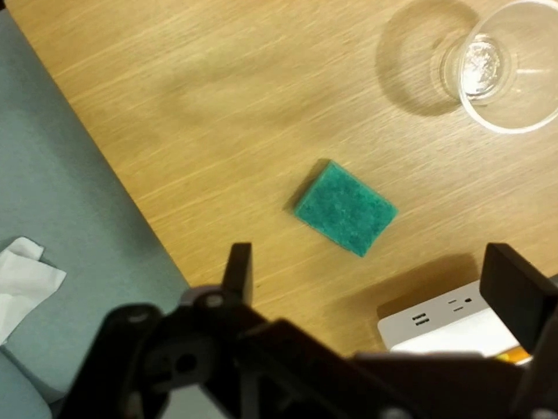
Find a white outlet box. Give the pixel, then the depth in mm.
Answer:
[451,327], 383 mm

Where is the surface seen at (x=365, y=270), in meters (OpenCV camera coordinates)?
(0.091, 0.065, 0.448)

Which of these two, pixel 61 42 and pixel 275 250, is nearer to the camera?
pixel 61 42

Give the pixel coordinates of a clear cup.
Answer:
(509, 71)

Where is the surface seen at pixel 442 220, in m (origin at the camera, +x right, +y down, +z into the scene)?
(0.167, 0.012, 0.433)

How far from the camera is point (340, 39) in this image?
0.372 m

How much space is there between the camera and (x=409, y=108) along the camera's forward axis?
39.4cm

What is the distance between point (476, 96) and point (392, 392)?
378 mm

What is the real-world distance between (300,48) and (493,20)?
0.533 feet

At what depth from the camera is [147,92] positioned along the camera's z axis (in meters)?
0.378

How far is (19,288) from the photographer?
701mm

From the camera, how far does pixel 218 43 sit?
0.369 meters

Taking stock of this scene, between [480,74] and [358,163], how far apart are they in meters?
0.133

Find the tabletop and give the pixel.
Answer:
(160, 134)

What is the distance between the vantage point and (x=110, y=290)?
722mm

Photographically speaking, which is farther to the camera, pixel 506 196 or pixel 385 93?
pixel 506 196

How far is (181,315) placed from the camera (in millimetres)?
116

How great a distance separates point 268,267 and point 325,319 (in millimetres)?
90

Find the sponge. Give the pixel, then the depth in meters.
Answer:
[346, 210], 0.405 meters

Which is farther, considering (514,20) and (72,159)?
(72,159)

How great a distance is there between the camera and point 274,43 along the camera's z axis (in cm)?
37.0
